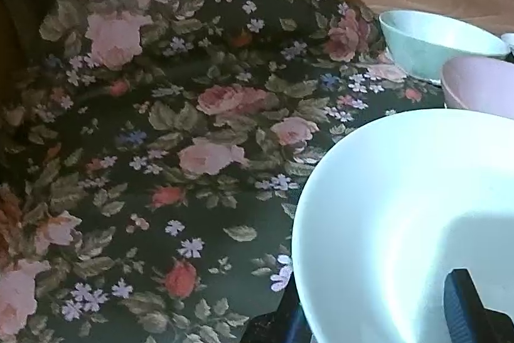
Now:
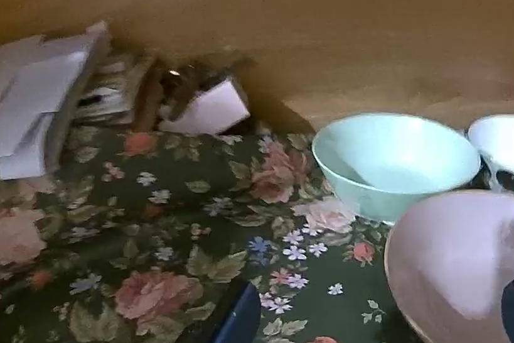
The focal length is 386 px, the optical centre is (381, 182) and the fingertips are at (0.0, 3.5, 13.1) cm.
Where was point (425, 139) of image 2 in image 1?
[466, 32]
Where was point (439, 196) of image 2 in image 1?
[478, 57]
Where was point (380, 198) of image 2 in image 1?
[433, 51]
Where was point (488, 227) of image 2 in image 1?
out of view
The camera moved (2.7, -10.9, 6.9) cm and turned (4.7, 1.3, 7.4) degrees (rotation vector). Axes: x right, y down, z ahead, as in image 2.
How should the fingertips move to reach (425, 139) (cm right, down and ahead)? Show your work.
Match in image 1: (466, 32)
Lens distortion: too large to triangulate
Estimated depth: about 38.3 cm
Right of the camera: about 4.5 cm
Down from the camera: about -4.4 cm
Offset = (right, down, depth) - fingertips = (4.5, -4.4, 38.3) - (0.0, 3.5, 13.1) = (4.5, -7.9, 25.2) cm
If I closed now, would that point be between the fingertips? no
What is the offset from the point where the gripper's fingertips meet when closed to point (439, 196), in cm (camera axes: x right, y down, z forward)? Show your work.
Match in image 1: (478, 57)
Lens distortion: too large to triangulate
Estimated depth: about 27.4 cm
Right of the camera = (x - centre x) * depth / focal length = (439 - 381) * 27.4 / 386 = 4.1 cm
Down from the camera = (y - centre y) * depth / focal length = (196 - 182) * 27.4 / 386 = 1.0 cm
Offset = (right, down, depth) - fingertips = (4.1, 1.0, 27.4) - (0.0, 3.5, 13.1) = (4.1, -2.5, 14.3) cm
If I closed now, would that point be between the fingertips? no
